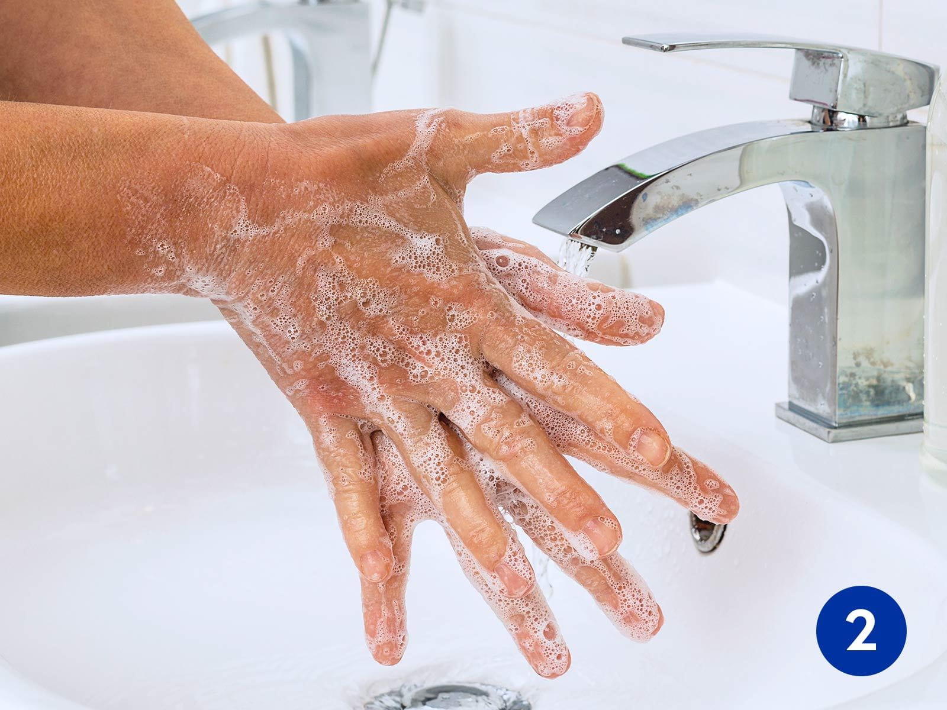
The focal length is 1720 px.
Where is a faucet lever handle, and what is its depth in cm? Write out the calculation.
Location: (827, 70)
Edge pixels: (622, 39), (932, 93)
Size in pixels = √((932 − 622)² + (93 − 39)²) = 315 px
True size ≈ 10.3 cm
Depth = focal length × true size / size in pixels = 1720 × 10.3 / 315 = 56.2 cm
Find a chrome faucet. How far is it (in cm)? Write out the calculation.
Location: (826, 222)
Edge pixels: (686, 37), (920, 429)
Size in pixels = √((920 − 686)² + (429 − 37)²) = 457 px
True size ≈ 15.4 cm
Depth = focal length × true size / size in pixels = 1720 × 15.4 / 457 = 58.0 cm
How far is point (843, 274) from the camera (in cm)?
58.6
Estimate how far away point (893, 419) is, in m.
0.600
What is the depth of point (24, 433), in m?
0.693
